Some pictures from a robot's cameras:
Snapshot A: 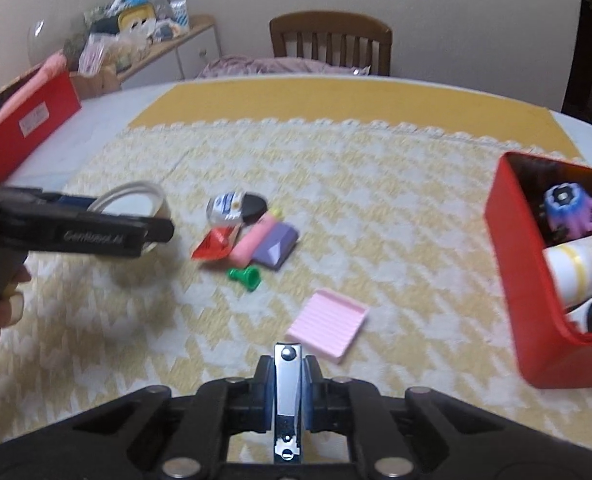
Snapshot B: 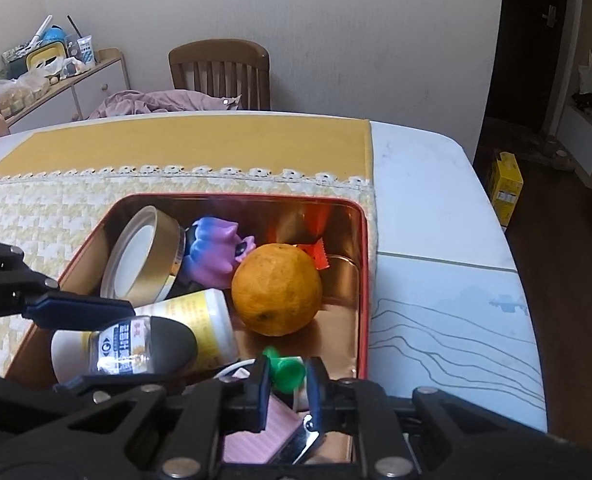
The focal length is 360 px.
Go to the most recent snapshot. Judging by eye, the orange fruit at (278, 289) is 19.1 cm from the camera.
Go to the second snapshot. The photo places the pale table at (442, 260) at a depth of 28.4 cm.
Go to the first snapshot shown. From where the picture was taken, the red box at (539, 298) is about 17.5 cm away.
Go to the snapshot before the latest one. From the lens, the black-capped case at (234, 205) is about 31.1 cm away.
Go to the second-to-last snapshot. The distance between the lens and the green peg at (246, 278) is 25.6 cm.
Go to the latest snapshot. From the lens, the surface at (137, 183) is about 38.6 cm away.
